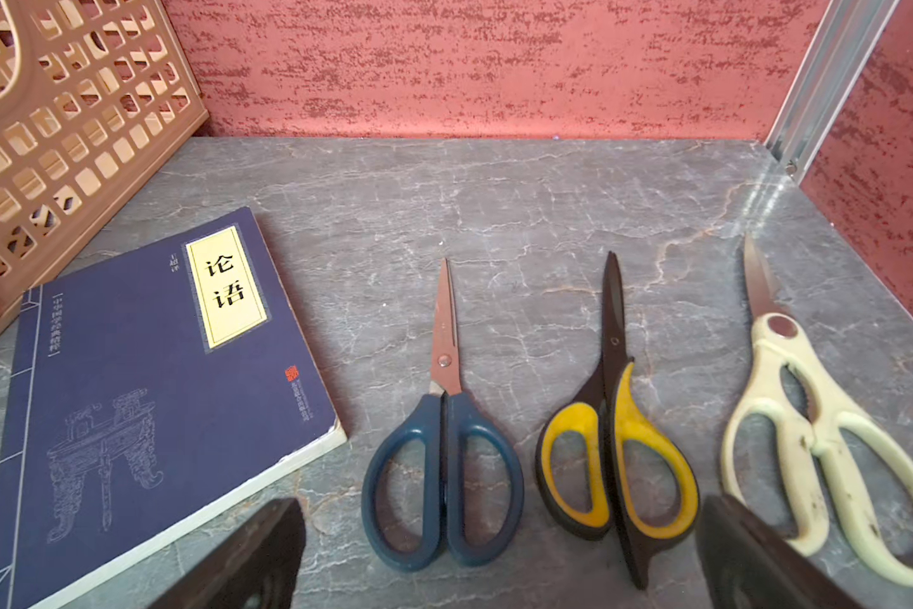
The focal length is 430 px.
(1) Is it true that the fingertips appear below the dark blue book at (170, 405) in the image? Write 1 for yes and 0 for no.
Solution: 1
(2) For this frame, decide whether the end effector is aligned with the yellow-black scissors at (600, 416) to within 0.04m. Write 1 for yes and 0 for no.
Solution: 0
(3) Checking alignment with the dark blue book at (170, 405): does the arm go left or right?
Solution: left
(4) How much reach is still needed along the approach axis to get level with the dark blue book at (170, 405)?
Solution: 9cm
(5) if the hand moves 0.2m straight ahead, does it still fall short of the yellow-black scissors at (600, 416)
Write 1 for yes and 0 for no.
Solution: 0
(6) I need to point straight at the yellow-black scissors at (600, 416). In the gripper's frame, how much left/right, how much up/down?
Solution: right by 5cm; down by 6cm
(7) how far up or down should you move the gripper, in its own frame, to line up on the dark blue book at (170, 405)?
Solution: down by 5cm
